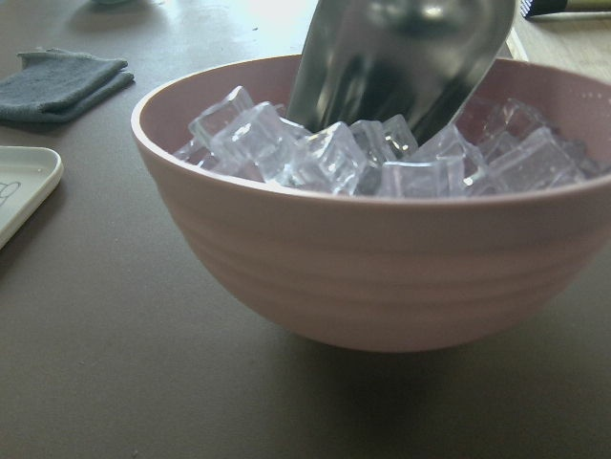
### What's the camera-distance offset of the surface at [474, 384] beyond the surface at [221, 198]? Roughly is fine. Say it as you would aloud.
Eight centimetres.

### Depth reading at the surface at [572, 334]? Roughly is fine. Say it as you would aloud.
Twenty-one centimetres.

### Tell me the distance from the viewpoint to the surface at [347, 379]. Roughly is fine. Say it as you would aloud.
Twenty-one centimetres.

